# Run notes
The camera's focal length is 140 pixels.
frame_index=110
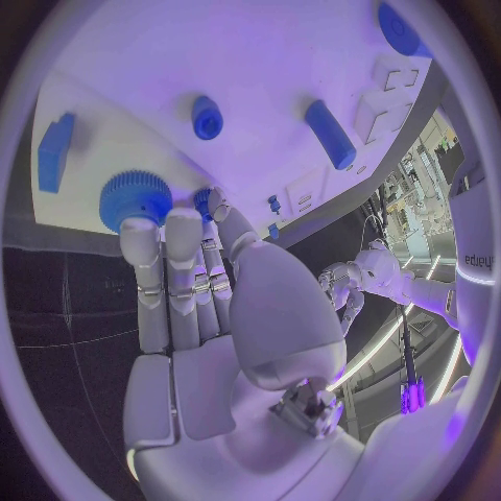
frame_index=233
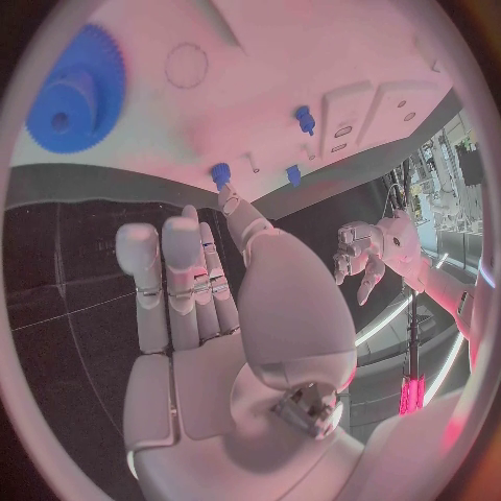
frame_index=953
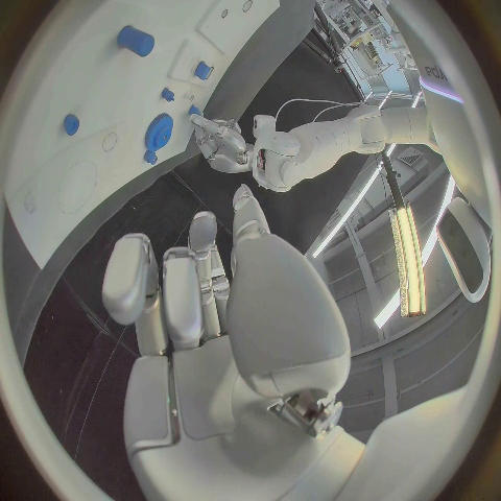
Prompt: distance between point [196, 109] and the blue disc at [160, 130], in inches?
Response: 4.2 in.

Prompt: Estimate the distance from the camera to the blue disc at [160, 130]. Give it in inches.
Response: 7.0 in.

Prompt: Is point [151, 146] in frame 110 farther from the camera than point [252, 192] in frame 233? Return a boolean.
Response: False

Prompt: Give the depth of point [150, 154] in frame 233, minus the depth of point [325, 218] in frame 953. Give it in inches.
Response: -44.2 in.

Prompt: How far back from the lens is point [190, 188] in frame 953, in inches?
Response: 30.4 in.

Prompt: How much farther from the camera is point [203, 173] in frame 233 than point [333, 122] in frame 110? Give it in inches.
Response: 3.5 in.

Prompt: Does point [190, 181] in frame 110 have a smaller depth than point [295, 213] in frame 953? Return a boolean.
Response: True

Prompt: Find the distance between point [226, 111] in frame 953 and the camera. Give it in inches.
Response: 16.3 in.

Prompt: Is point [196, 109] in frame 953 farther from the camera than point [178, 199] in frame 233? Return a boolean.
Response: True

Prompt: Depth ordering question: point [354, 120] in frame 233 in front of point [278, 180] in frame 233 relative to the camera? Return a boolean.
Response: True

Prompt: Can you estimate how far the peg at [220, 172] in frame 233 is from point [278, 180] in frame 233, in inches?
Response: 5.3 in.

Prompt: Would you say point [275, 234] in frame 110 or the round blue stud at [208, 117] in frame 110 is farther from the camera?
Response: Point [275, 234] in frame 110.

